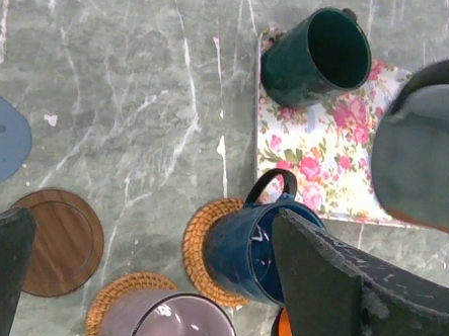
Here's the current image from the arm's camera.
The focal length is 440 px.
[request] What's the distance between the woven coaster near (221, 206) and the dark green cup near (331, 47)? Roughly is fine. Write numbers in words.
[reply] two hundred eighteen millimetres
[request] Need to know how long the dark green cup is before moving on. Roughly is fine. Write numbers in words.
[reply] one hundred fourteen millimetres
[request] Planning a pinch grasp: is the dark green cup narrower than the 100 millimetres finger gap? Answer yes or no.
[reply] yes
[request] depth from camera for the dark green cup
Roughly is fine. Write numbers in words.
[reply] four hundred eighty-two millimetres
